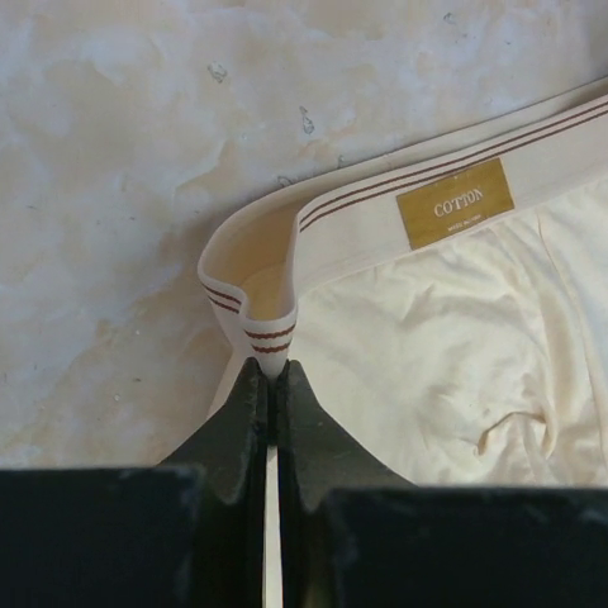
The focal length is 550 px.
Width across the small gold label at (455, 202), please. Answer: 0.023 metres
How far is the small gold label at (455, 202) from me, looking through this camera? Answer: 0.228 metres
